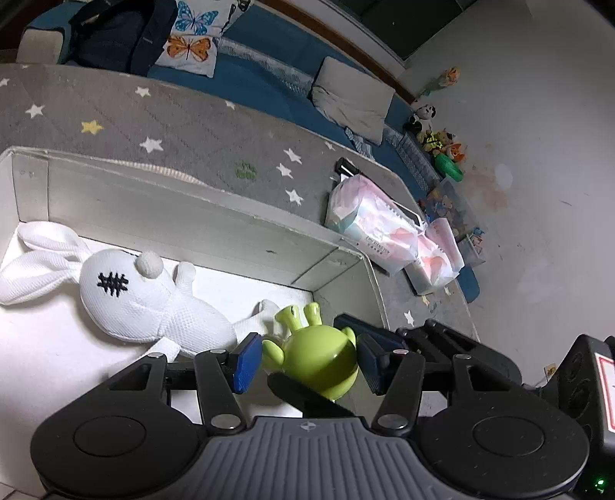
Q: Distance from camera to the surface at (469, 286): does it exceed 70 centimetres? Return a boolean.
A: true
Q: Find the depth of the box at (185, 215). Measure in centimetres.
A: 16.6 centimetres
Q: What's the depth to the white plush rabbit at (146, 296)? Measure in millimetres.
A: 129 millimetres
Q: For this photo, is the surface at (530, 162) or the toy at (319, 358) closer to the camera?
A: the toy at (319, 358)
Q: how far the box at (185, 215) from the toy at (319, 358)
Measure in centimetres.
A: 11.8 centimetres
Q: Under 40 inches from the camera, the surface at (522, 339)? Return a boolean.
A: false
